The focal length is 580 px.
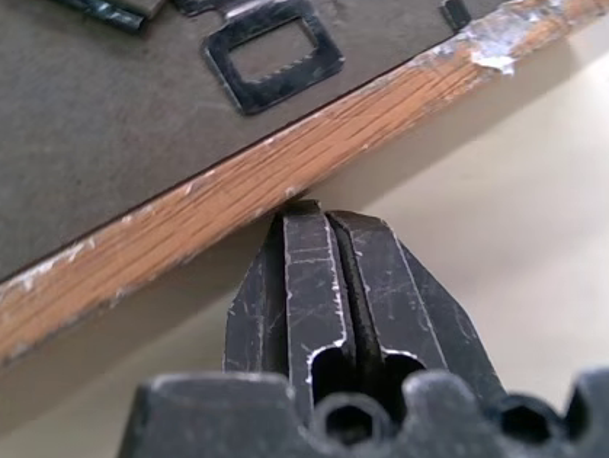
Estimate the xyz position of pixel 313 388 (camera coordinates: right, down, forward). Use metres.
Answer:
(0.001, 0.017, 0.062)

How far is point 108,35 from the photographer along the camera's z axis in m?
0.09

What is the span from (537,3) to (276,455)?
0.10m

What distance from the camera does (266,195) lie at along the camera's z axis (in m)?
0.09

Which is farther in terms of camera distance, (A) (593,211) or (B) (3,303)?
(A) (593,211)

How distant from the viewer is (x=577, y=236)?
0.396 feet

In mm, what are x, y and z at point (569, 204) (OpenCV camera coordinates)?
(55, -5, 122)

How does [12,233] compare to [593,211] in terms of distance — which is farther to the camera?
[593,211]

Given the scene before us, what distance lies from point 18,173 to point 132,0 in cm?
3.2

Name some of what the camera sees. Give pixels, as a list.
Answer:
- metal hanger clip (269, 53)

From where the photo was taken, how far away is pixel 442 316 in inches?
2.82

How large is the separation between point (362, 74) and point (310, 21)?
0.01 m

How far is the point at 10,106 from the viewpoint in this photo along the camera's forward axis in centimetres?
8.5

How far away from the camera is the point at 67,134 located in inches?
3.43

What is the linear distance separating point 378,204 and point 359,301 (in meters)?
0.04

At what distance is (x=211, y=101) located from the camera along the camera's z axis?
0.09 meters

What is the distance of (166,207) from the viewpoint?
0.09 metres
